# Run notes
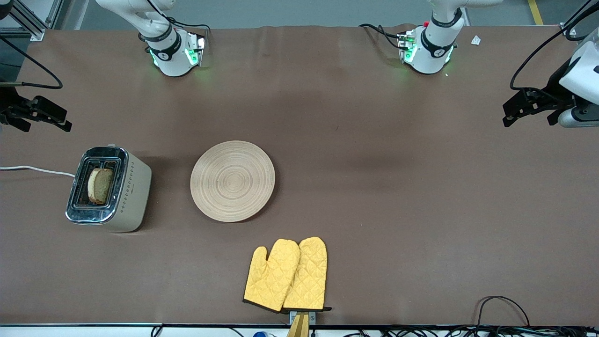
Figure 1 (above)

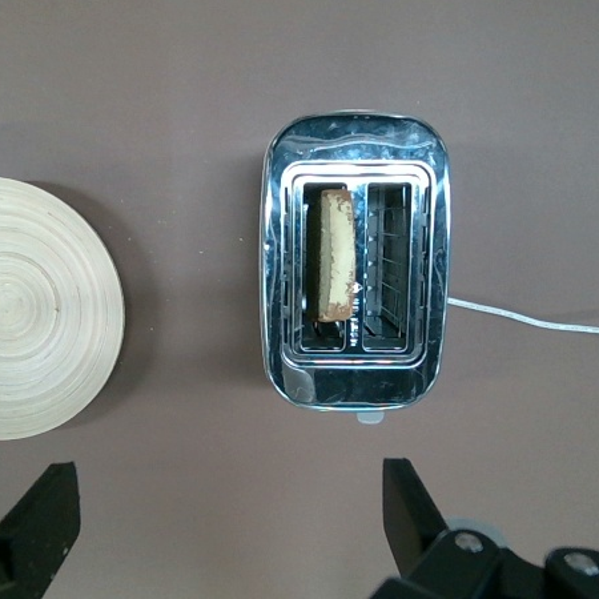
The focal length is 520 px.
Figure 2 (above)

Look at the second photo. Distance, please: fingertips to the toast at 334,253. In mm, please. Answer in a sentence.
Distance from the claw tips to the toast at 334,253 is estimated at 274 millimeters.
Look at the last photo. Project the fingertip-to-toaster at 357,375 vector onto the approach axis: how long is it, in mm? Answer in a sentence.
Ignoring sideways offset, the toaster at 357,375 is ahead of the fingertips along the gripper's pointing direction by 269 millimeters.
